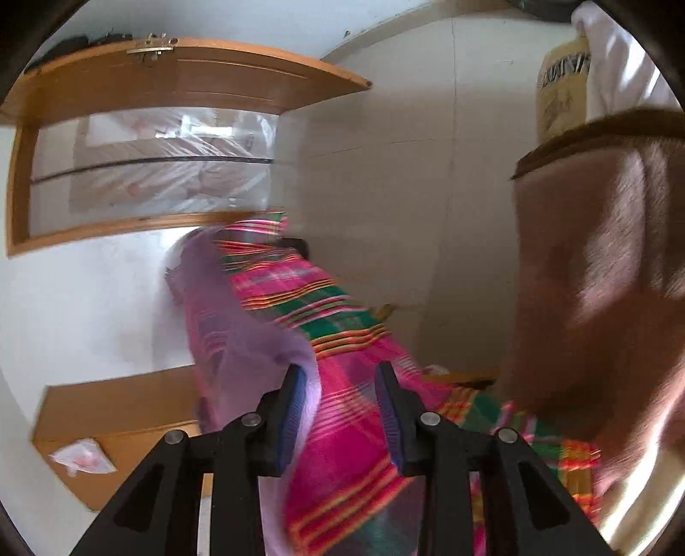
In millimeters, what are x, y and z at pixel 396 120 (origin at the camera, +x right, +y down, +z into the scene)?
(218, -698, 831)

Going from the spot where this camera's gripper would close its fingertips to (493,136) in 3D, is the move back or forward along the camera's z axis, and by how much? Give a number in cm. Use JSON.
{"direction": "forward", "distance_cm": 42.6}

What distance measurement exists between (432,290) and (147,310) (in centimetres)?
162.5

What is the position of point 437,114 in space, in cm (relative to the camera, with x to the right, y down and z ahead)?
(33.2, -63.1, 68.3)

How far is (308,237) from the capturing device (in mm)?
1463

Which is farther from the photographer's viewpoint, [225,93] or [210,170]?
[210,170]

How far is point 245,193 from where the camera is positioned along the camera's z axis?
174.0 centimetres

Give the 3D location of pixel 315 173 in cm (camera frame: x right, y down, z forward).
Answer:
(-13.4, -70.2, 132.3)

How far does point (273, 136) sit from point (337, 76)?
1082 mm

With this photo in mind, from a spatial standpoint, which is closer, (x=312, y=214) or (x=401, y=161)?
(x=401, y=161)

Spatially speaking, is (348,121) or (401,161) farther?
(348,121)

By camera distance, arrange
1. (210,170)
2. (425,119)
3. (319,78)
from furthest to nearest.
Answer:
(210,170)
(319,78)
(425,119)

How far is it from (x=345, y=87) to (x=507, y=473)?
53.04 inches

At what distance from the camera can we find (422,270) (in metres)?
0.89

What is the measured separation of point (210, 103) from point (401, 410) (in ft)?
6.37

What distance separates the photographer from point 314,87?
96.5 centimetres

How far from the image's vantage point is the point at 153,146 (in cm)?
122.1

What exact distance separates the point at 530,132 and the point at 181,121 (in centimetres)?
198.4

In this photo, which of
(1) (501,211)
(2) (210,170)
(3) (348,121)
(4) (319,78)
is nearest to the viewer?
(1) (501,211)

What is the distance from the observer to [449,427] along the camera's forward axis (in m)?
0.07

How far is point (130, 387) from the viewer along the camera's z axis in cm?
125.0

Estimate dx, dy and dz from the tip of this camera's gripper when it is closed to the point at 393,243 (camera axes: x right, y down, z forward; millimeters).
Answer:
(203, -252, 845)

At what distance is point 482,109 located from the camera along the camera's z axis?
21.70 inches

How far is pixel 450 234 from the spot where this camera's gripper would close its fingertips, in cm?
76.9

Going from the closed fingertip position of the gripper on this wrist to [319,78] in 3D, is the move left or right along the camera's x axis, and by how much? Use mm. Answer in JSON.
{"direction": "left", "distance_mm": 93}

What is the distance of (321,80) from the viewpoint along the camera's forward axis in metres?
0.86

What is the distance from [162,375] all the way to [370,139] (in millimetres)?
1881
